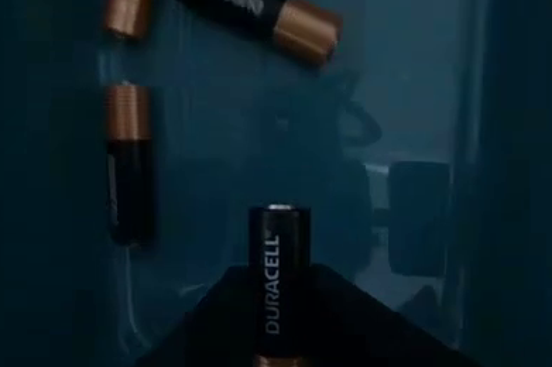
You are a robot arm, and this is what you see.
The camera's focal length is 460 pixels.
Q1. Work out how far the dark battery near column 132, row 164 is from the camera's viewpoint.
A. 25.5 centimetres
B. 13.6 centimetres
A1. B

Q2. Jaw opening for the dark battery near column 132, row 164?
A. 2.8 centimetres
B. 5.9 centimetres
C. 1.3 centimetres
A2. C

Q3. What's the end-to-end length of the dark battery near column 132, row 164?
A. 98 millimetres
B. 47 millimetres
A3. B

